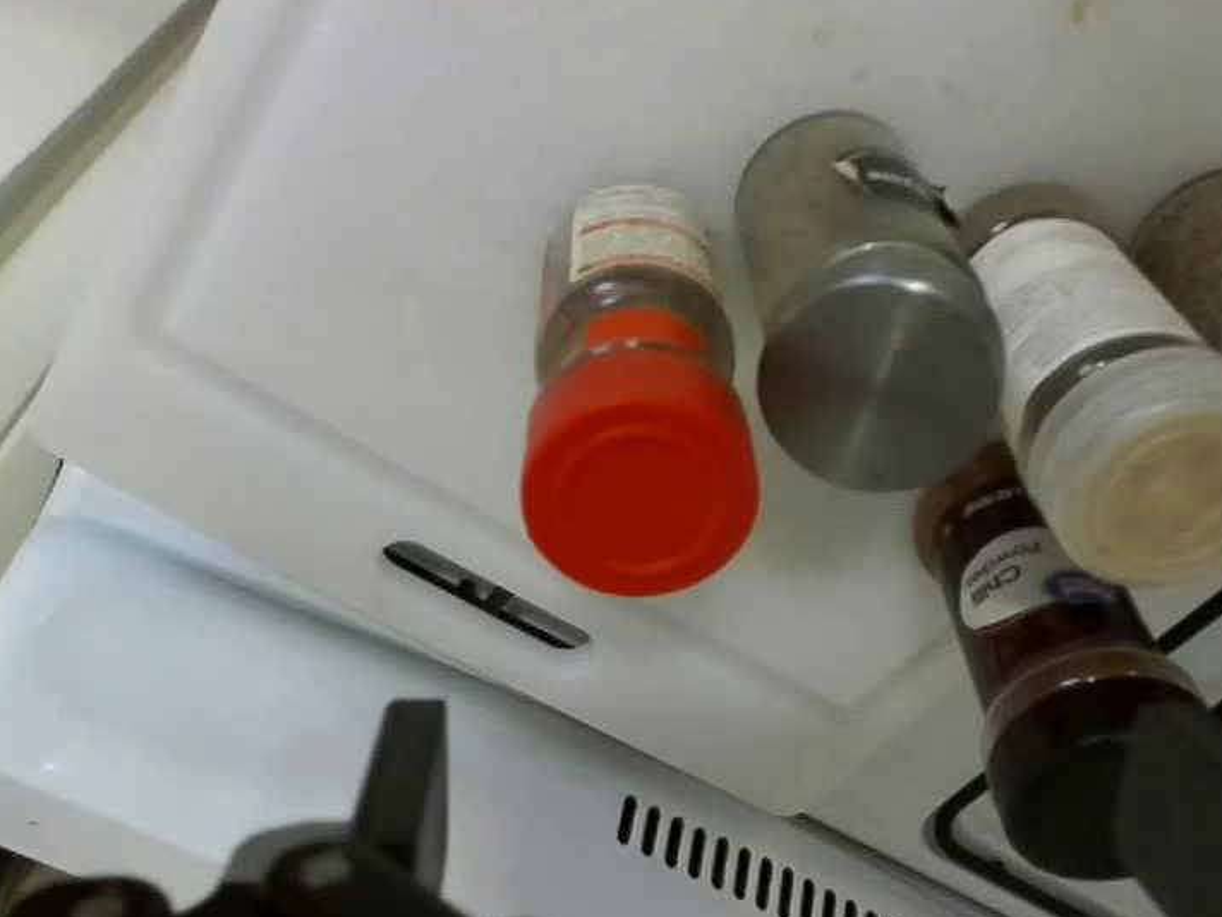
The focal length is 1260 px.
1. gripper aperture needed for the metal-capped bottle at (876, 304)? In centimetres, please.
3.9 centimetres
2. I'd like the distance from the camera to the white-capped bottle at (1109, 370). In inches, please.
9.3 inches
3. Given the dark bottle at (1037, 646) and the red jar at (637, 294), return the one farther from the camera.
the dark bottle
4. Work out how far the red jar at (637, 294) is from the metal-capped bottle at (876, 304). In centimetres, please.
5.0 centimetres
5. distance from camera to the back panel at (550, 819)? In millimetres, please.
441 millimetres
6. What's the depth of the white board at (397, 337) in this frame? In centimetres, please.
33.3 centimetres
